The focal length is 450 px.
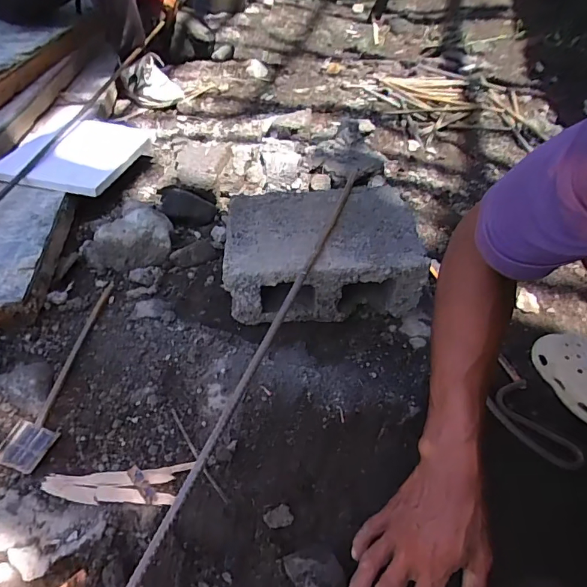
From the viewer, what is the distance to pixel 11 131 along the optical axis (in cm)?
98.2

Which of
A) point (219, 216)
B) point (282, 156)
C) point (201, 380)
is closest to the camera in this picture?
point (201, 380)

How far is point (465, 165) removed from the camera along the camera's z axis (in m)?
0.966

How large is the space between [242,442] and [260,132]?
81.0 centimetres

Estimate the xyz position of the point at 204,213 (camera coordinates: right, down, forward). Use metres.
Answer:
(-0.171, -0.154, 0.867)

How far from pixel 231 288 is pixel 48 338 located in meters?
0.314

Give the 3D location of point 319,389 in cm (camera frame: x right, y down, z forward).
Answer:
(3.5, 13.1, 61.0)

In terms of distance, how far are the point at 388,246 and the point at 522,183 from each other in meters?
0.248

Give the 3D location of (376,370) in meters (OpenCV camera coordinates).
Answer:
(0.117, 0.110, 0.637)

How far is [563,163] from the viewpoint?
0.316m

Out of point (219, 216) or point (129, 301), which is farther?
point (219, 216)

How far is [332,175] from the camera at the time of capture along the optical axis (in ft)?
2.952

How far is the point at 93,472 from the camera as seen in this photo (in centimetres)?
54.8

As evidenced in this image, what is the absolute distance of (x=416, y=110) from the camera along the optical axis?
1.142 meters

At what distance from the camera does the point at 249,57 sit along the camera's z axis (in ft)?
5.112

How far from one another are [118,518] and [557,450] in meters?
0.549

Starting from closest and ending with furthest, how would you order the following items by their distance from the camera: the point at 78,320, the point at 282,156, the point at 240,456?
1. the point at 240,456
2. the point at 78,320
3. the point at 282,156

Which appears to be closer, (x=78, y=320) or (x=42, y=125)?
(x=78, y=320)

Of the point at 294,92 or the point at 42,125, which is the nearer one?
the point at 42,125

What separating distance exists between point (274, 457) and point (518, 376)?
14.62 inches

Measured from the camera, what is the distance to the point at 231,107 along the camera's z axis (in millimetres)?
1272

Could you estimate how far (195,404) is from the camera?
598 mm

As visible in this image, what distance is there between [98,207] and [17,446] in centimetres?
50.8
